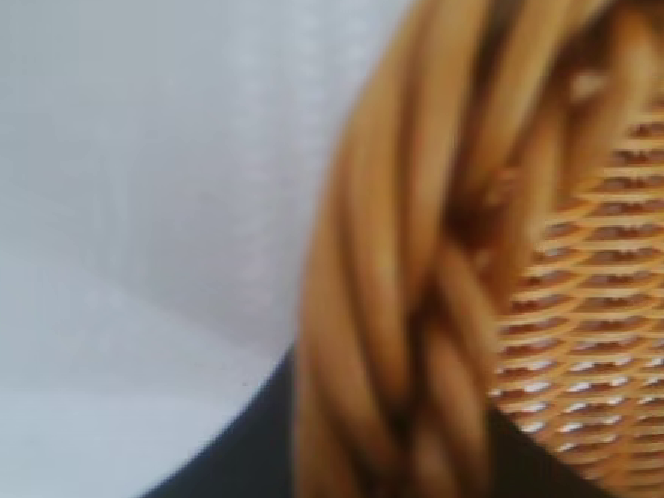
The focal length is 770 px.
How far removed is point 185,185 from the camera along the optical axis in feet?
0.63

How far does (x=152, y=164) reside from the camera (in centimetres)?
18.9

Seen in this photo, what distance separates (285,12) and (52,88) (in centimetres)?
5.6

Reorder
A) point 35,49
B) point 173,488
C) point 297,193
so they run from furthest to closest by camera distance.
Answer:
point 297,193
point 35,49
point 173,488

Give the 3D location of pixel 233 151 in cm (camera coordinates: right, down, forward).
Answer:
(-2.4, -2.4, 19.2)

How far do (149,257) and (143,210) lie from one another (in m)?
0.01

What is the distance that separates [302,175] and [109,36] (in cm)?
5.6

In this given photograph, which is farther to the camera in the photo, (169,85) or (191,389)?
(191,389)

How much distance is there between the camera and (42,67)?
0.17 m

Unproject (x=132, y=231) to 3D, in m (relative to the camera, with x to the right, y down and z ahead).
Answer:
(-0.049, -0.004, 0.194)

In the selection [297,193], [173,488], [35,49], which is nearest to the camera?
[173,488]

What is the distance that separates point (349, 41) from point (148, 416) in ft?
0.37

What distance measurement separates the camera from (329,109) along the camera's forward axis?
193mm

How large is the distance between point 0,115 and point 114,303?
5.3 cm

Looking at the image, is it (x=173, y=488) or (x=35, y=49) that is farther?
(x=35, y=49)

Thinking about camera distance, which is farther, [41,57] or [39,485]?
[39,485]

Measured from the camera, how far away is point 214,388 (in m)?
0.21

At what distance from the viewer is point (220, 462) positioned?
0.08 meters

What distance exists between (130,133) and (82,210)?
2.2 centimetres

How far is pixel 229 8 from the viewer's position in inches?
7.05

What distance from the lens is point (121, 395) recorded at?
0.21m

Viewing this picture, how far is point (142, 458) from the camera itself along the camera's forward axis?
21.8 cm

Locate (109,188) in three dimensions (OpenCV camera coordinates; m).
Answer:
(-0.053, -0.015, 0.188)
